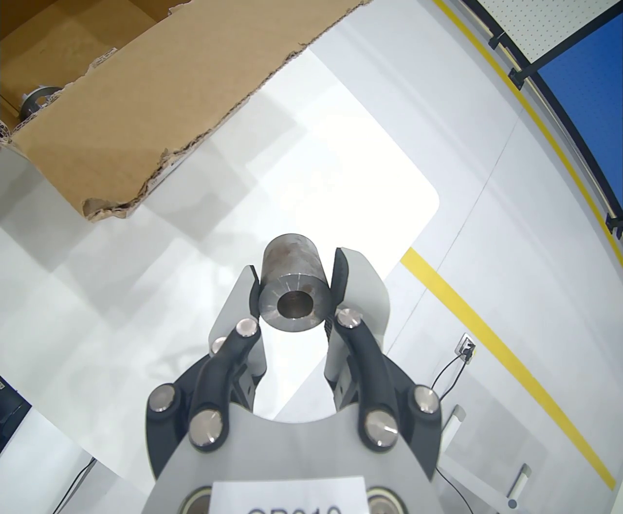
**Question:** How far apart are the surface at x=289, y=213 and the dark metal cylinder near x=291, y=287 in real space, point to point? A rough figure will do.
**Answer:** Approximately 24 cm.

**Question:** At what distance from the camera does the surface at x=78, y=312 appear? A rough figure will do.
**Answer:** Around 26 cm.

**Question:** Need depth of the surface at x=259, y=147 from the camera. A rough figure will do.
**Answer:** 33 cm.

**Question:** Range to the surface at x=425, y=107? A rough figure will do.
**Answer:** Estimated at 123 cm.

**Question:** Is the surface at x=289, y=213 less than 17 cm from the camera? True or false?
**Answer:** false

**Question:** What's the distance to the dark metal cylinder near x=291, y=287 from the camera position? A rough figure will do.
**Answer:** About 11 cm.

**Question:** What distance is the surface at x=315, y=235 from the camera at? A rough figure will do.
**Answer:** It's about 34 cm away.

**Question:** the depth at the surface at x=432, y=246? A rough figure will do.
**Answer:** Depth: 114 cm.

